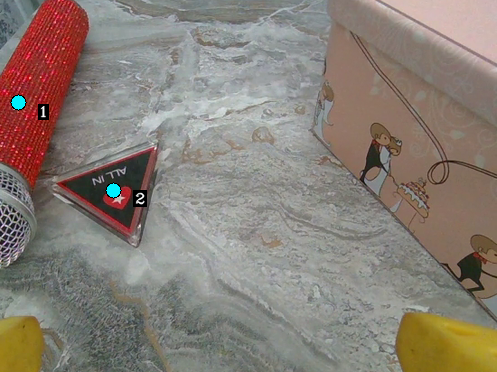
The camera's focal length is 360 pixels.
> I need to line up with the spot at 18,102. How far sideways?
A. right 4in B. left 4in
B
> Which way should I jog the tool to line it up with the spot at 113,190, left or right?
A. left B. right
A
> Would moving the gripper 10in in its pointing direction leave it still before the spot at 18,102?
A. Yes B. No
B
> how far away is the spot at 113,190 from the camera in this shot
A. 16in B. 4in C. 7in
C
